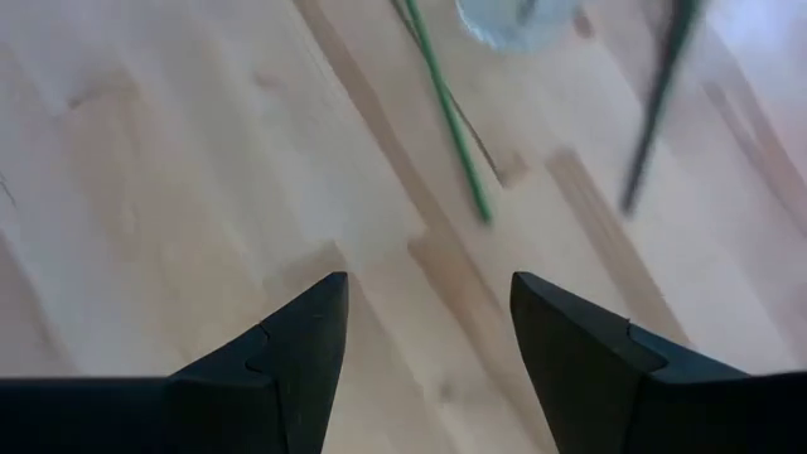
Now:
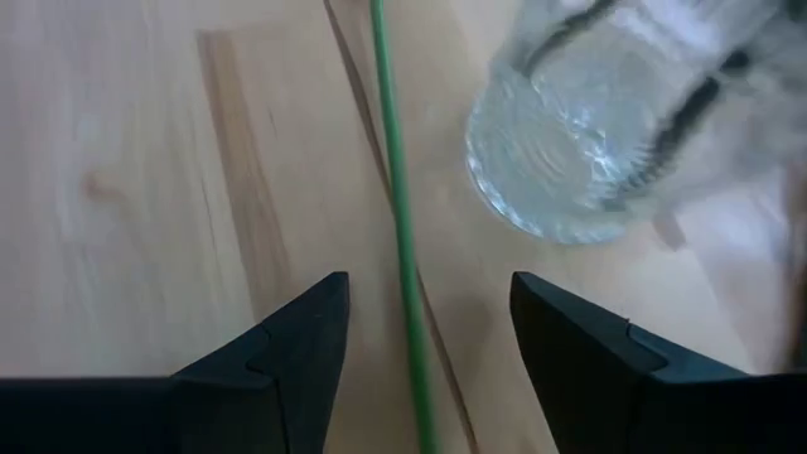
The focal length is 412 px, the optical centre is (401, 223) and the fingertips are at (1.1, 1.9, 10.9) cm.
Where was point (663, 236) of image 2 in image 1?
[580, 27]
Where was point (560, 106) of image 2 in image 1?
out of view
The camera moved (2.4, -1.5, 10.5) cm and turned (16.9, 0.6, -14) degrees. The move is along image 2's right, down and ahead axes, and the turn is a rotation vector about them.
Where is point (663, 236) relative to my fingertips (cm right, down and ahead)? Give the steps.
Match in image 1: (580, 27)
Lens distortion: small
With the camera's turn undone = (580, 27) rotated by (-16.9, -0.6, 14) degrees = (587, 204)
Disparity in x = 587 - 663 = -76 px
Pixels from centre = 587 - 401 = 186 px
Depth = (focal length · move right - pixels from centre · move ahead) / disparity = (412 · 2.4 - 186 · 10.5) / (-76) = (988.8 - 1953) / (-76) = -964.2 / (-76) = 12.7 cm
Right of the camera = (x - centre x) · depth / focal length = (663 - 401) · 12.7 / 412 = 8.1 cm
Down from the camera = (y - centre y) · depth / focal length = (236 - 223) · 12.7 / 412 = 0.4 cm
From the fingertips = (right, down, depth) - fingertips = (8.1, 0.4, 12.7) - (1.1, 1.9, 10.9) = (7.0, -1.5, 1.8) cm
If I closed now, would that point be between the fingertips? no
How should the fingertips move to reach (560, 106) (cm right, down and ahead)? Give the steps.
Match in image 1: out of view, so can't triangulate
Depth by eye ≈ 13.1 cm
Right of the camera = (x - centre x) · depth / focal length = (560 - 401) · 13.1 / 412 = 5.1 cm
Down from the camera = (y - centre y) · depth / focal length = (106 - 223) · 13.1 / 412 = -3.7 cm
From the fingertips = (right, down, depth) - fingertips = (5.1, -3.7, 13.1) - (1.1, 1.9, 10.9) = (4.0, -5.6, 2.2) cm
If I closed now, would that point be between the fingertips? no
